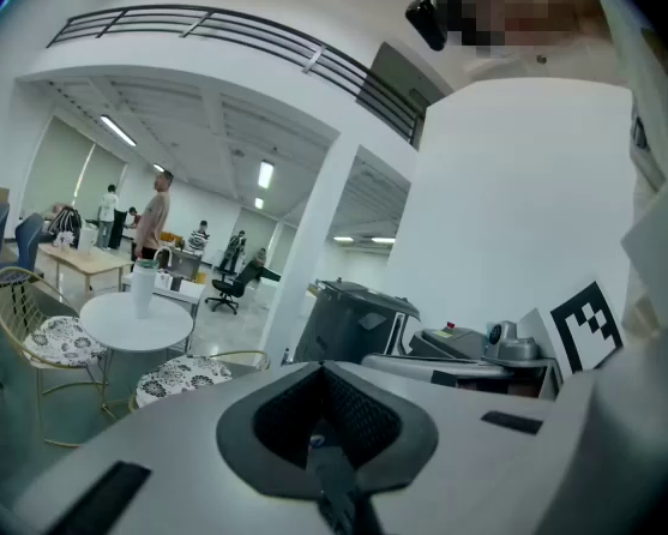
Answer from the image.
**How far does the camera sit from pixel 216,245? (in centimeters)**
It's roughly 494.5 cm from the lens.

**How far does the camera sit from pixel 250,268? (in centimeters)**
It's roughly 343.9 cm from the lens.

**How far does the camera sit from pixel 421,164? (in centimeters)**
It's roughly 184.0 cm from the lens.

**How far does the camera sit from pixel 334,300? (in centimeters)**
It's roughly 102.7 cm from the lens.

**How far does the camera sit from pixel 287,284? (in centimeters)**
It's roughly 147.3 cm from the lens.

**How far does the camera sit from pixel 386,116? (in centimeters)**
It's roughly 189.5 cm from the lens.

